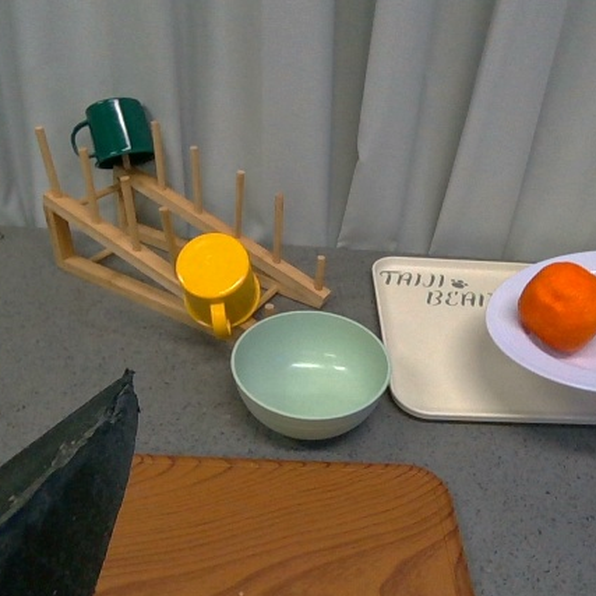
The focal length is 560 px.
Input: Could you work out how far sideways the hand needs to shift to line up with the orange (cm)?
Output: It's 21.5 cm to the right.
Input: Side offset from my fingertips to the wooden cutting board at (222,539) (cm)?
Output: My estimate is 7.3 cm to the left.
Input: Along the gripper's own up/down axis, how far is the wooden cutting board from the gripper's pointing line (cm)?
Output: 27.0 cm down in the tool frame.
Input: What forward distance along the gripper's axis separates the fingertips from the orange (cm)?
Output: Approx. 34.2 cm.
